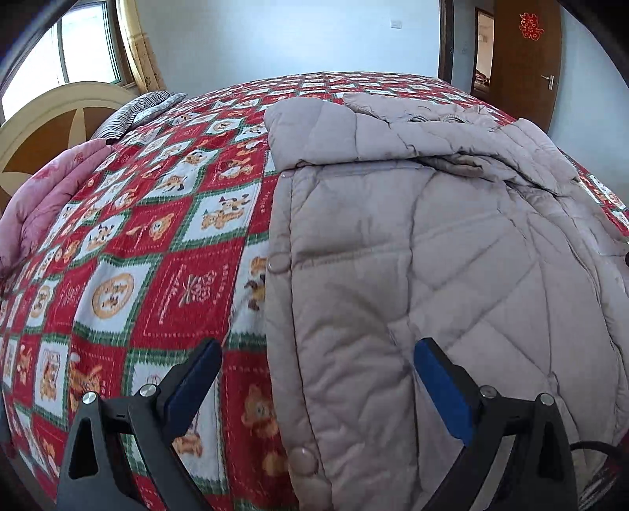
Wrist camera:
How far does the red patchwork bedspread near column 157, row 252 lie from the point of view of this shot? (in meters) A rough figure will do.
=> 0.20 m
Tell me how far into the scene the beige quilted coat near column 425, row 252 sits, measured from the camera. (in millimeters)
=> 141 mm
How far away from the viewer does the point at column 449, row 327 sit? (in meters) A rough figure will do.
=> 0.11 m
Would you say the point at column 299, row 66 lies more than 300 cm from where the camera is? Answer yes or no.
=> no
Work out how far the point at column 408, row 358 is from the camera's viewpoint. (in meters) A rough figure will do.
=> 0.11 m
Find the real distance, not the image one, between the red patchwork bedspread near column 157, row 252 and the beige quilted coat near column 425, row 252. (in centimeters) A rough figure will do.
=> 23 cm
